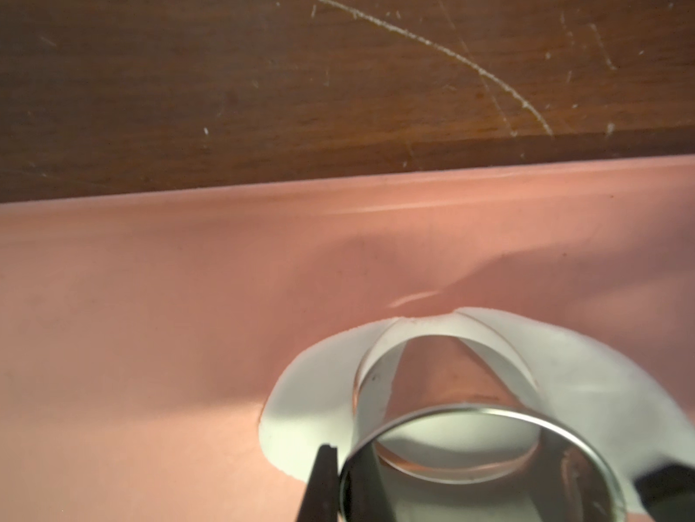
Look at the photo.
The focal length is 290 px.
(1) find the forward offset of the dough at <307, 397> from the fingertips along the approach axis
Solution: 2.1 centimeters.
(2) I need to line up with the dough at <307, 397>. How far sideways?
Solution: 0.8 centimeters to the left.
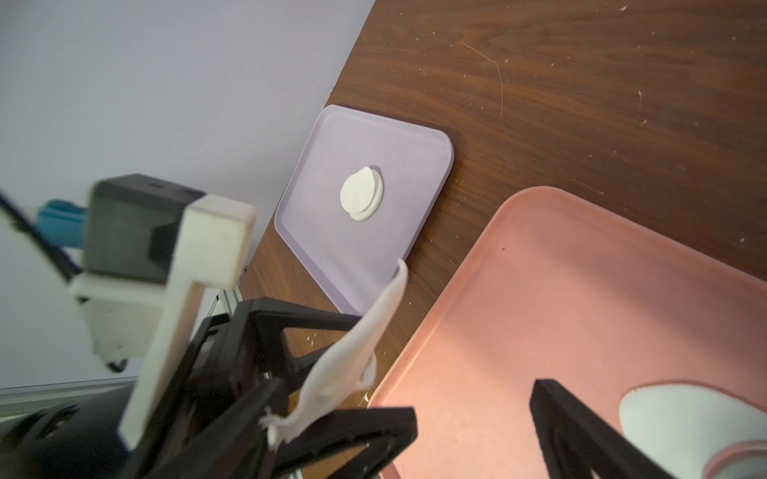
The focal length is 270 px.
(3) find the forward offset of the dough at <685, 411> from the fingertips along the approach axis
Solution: 3.1 centimeters.
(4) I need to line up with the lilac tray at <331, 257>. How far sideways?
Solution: 9.0 centimeters to the left.
